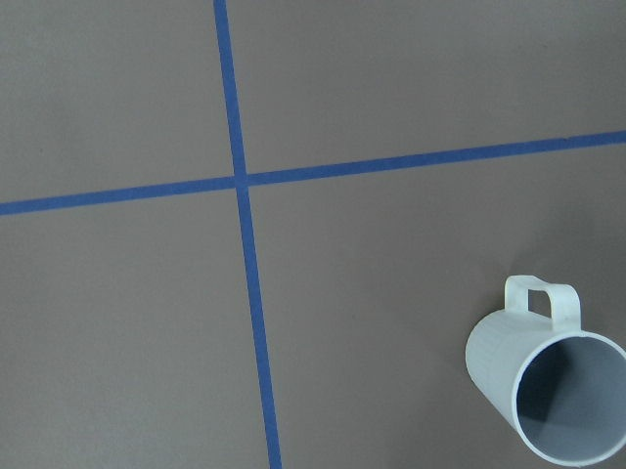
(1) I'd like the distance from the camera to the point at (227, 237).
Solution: Somewhere near 0.369 metres.
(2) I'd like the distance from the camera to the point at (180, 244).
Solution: Somewhere near 0.368 metres.
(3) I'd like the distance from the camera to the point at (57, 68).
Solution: Somewhere near 0.363 metres.
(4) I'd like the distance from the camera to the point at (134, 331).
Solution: Somewhere near 0.370 metres.
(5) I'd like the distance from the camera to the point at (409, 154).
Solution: Somewhere near 0.368 metres.
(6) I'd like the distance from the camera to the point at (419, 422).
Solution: Somewhere near 0.374 metres.
